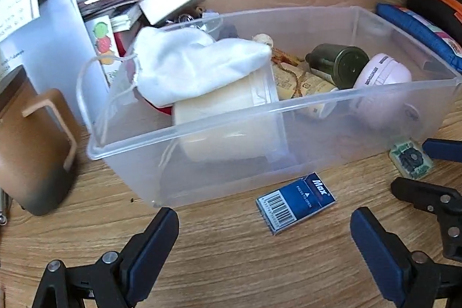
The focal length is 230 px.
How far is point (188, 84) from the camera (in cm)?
11.8
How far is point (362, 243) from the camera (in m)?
0.091
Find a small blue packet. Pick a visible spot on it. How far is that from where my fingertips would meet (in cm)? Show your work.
Where the fingertips would meet: pixel (264, 207), depth ≈ 13.1 cm
Small blue packet: pixel (282, 208), depth ≈ 14.1 cm
Forward = object depth - fingertip depth = 14.1 - 13.1 = 1.0 cm
Right of the fingertips ≈ 1.1 cm
Down from the fingertips ≈ 0.3 cm
Straight-line distance = √(forward² + right² + down²) = √(1.0² + 1.1² + 0.3²) = 1.5 cm
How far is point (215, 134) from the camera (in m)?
0.102
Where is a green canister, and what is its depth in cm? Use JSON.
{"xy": [338, 64], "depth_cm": 17.5}
